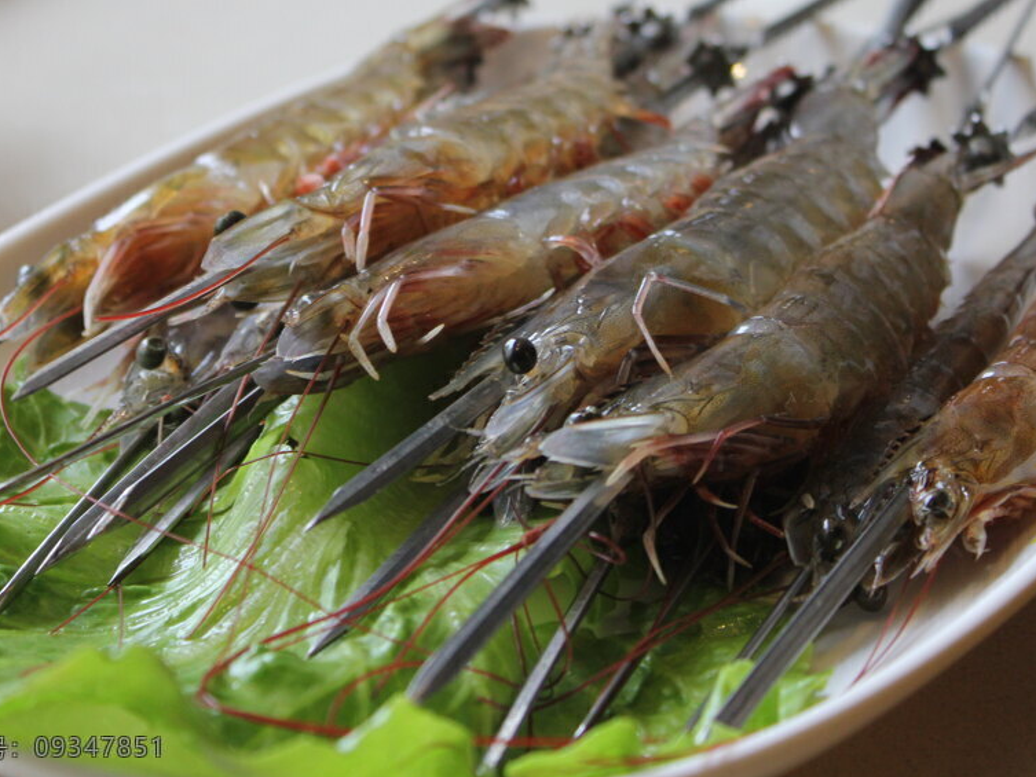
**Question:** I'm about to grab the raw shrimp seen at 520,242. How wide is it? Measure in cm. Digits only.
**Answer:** 2.0

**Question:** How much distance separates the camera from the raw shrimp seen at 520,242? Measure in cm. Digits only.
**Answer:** 47.4

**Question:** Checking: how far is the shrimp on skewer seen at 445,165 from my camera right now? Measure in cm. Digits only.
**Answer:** 50.1

